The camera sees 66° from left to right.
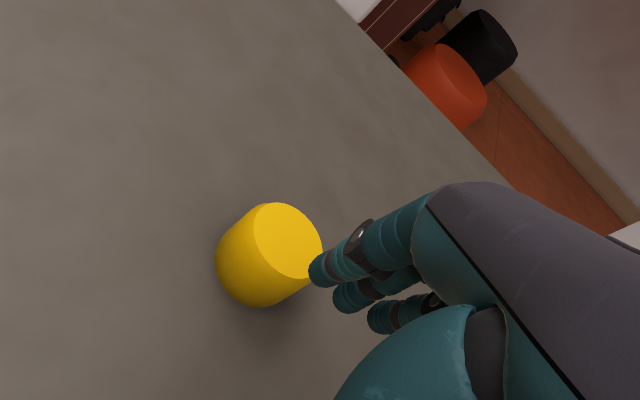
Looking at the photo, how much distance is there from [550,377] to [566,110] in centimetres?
375.6

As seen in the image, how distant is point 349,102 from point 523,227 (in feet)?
1.33

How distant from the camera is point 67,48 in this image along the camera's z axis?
30.1 centimetres

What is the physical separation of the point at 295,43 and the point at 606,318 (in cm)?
44.9

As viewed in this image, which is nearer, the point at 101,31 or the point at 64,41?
the point at 64,41

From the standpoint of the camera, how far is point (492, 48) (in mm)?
2356

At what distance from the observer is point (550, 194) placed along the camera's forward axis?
9.787 ft

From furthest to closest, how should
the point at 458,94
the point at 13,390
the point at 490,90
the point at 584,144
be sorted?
1. the point at 584,144
2. the point at 490,90
3. the point at 458,94
4. the point at 13,390

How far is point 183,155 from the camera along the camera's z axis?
317 mm

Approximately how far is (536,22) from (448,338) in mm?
3525

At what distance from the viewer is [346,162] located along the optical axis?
0.43 metres

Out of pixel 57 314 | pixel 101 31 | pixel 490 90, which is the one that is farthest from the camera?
pixel 490 90

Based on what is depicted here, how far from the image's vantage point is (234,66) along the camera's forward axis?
0.40m

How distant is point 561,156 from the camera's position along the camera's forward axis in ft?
11.58

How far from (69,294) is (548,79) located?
3.58 m

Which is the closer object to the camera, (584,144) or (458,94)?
(458,94)

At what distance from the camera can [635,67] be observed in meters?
3.10

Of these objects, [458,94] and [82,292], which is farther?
[458,94]

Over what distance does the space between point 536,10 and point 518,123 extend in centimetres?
70.1

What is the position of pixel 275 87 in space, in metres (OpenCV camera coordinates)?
(-0.037, -0.095, 0.419)

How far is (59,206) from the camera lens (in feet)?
0.82

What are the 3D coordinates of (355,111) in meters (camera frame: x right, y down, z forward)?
(0.035, -0.086, 0.484)

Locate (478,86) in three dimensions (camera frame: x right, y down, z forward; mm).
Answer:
(610, -437, 1915)
